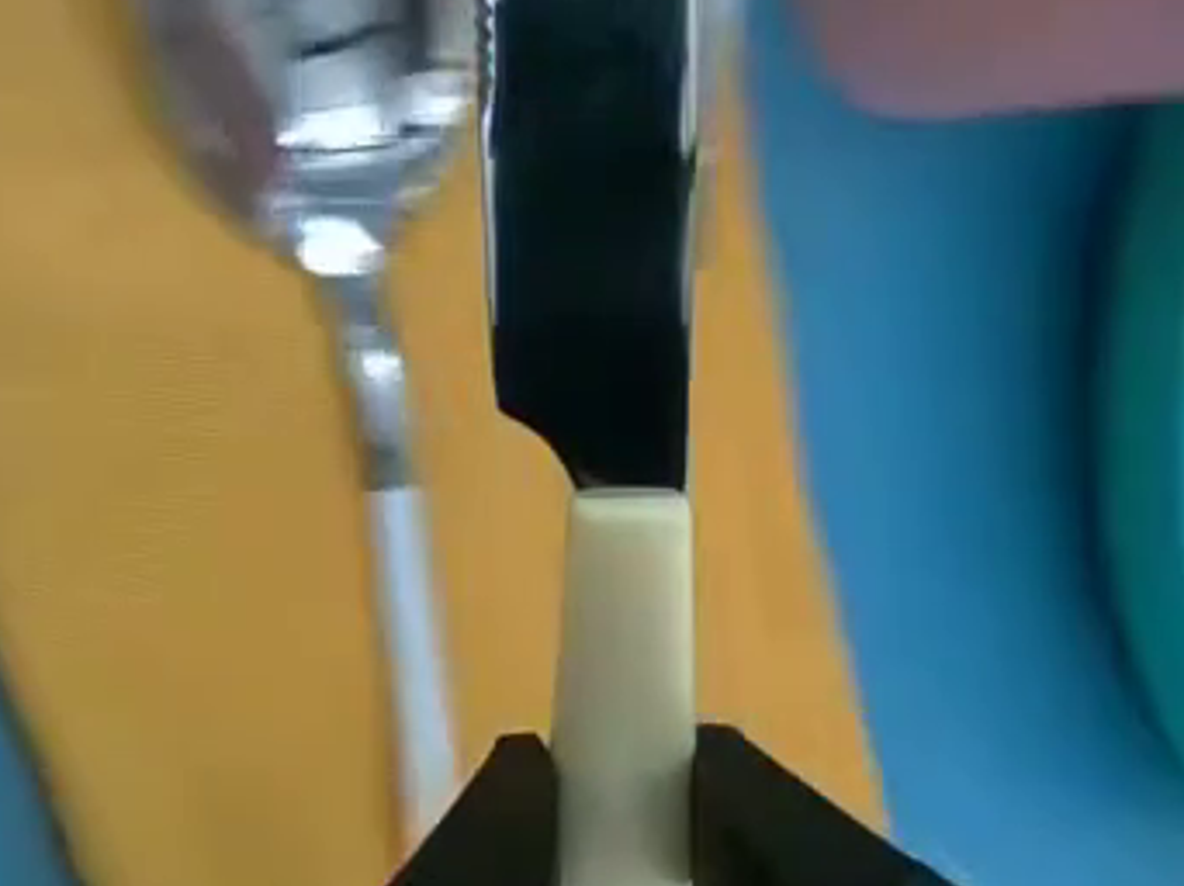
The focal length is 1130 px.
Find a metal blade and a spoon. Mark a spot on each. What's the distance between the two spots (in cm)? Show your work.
Metal blade: pixel (586, 216), depth ≈ 8.8 cm
Spoon: pixel (299, 115), depth ≈ 13.4 cm
Difference in the image plane ≈ 4.1 cm
Depth difference = 13.4 − 8.8 = 4.6 cm
Distance = √(difference in the image plane² + depth difference²) = √(4.1² + 4.6²) = 6.2 cm
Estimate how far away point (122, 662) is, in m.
0.137
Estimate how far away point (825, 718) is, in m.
0.200
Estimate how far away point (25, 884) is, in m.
0.130
